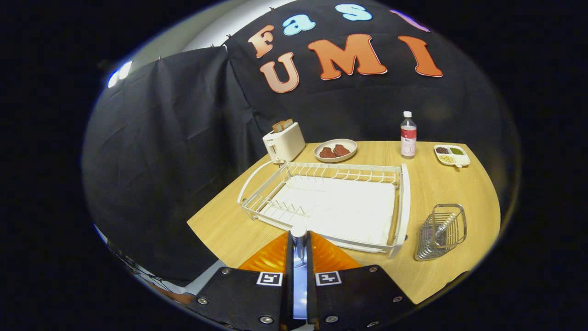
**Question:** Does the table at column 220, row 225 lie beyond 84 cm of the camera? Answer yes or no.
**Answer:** no

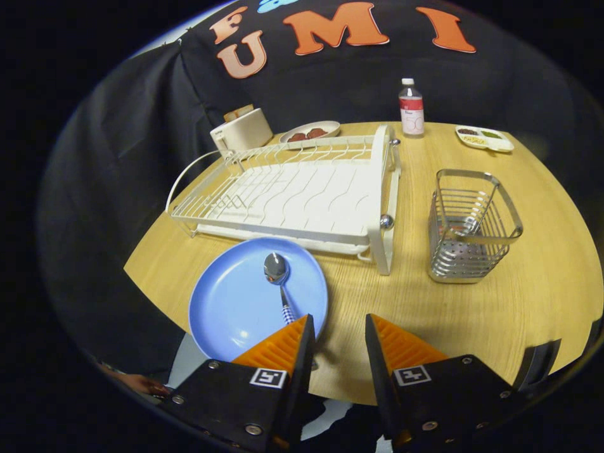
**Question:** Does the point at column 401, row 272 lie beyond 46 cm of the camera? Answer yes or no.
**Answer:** no

